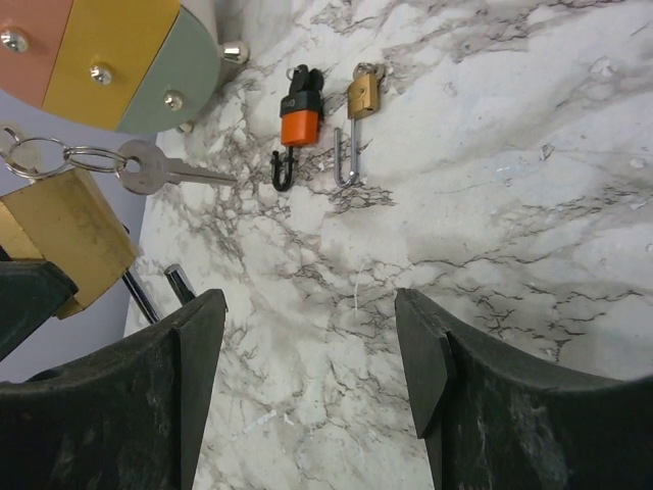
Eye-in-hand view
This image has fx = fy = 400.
Input: quick q: pixel (259, 328) under 0.2 metres from the cam?
Output: no
Input: is pixel (569, 360) further away than 0.45 metres from cam
Output: no
Input: Of pixel (575, 292) and pixel (438, 336), which is a longer way from the camera?
Output: pixel (575, 292)
Input: What distance is pixel (198, 152) from the camera at?
Output: approximately 0.55 metres
Input: Can you tell if pixel (380, 296) is closer to the camera than pixel (213, 89)?
Output: yes
Input: how far between pixel (438, 336) and pixel (380, 296)
Output: approximately 0.19 metres
